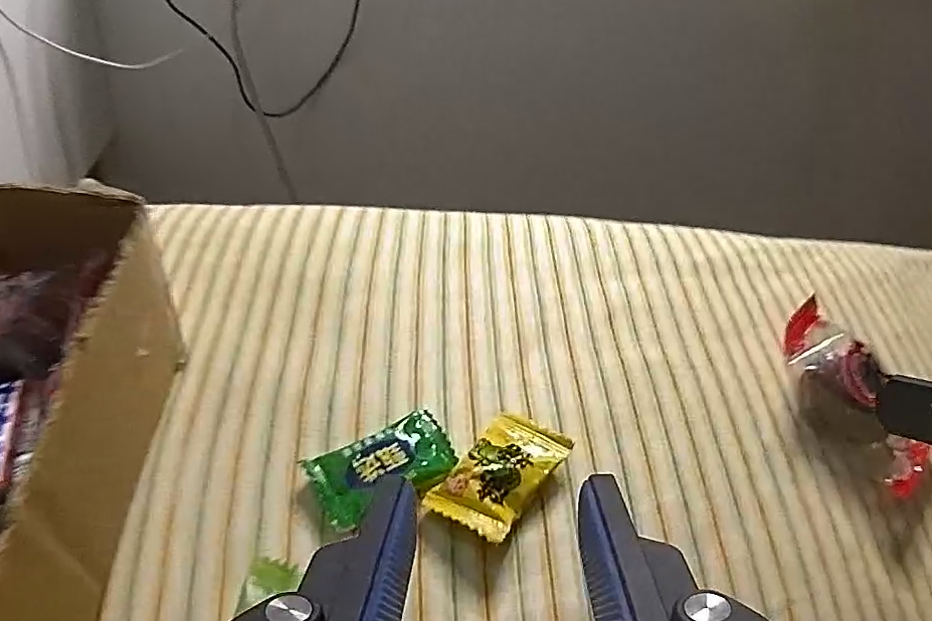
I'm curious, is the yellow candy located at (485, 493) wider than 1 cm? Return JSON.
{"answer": true}

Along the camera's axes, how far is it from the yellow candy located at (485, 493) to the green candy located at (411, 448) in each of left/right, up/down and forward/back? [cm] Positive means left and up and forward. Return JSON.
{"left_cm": 2.3, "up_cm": 1.1, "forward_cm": 1.2}

